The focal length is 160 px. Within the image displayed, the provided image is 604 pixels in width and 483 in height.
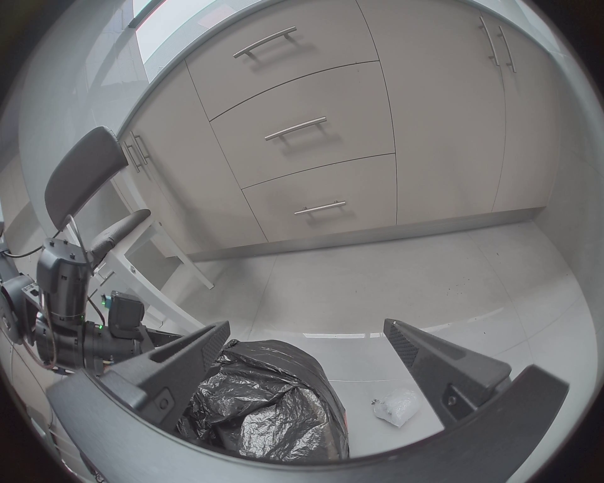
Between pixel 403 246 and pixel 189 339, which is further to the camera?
pixel 403 246

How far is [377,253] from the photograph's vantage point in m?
0.561

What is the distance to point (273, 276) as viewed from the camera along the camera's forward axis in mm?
634

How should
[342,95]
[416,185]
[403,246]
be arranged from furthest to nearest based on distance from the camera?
[403,246]
[416,185]
[342,95]

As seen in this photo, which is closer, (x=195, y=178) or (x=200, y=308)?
(x=195, y=178)

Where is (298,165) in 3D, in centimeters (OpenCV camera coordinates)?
(-1.0, -20.5, 41.3)

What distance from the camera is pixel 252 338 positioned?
17.57 inches

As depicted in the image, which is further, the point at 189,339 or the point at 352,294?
the point at 352,294

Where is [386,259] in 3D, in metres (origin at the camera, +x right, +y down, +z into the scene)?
(0.294, 0.061, 0.525)

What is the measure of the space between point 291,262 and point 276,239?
12.3cm

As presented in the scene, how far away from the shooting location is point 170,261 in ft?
2.952

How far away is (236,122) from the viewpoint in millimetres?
351

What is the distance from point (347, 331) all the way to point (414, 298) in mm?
211

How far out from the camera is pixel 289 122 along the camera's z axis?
340mm

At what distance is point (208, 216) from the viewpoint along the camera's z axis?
22.99 inches

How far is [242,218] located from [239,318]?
1.162ft

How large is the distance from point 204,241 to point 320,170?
0.600 meters

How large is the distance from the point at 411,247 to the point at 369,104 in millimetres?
477

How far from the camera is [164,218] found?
2.077ft

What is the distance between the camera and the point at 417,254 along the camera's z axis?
1.620 ft

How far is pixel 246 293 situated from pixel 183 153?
55.1 cm

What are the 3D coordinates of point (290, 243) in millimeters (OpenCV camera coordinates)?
(-47, 7, 691)

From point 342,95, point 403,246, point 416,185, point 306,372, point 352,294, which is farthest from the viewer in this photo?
point 403,246
